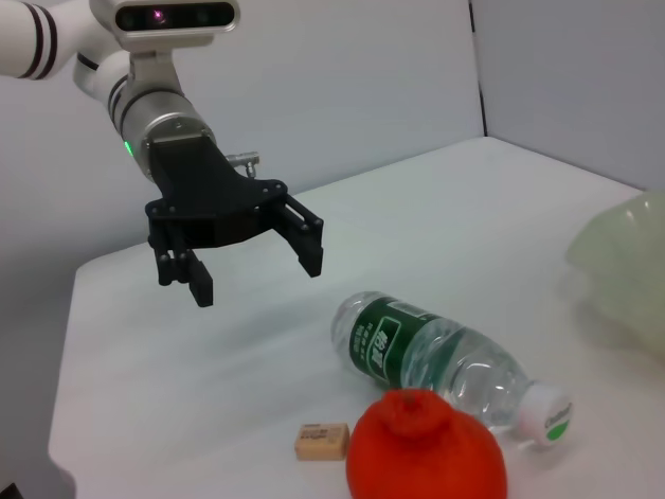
From the camera's viewpoint, the farther of the spot at pixel x=641, y=480 and the bottle near x=436, y=357 is the bottle near x=436, y=357.
The camera sees the spot at pixel x=392, y=330 at a depth of 43.1 cm.
The distance between the lens and the spot at pixel x=305, y=349 is 54.1 cm.
Given the spot at pixel x=457, y=251 and the spot at pixel x=347, y=328, the farther one from the lens is the spot at pixel x=457, y=251.
Ranking the spot at pixel x=286, y=144 and the spot at pixel x=183, y=447 by depth, the farther comes out as the spot at pixel x=286, y=144.
Taking depth into account, the bottle near x=436, y=357 and the spot at pixel x=286, y=144 are 54.3 cm apart.
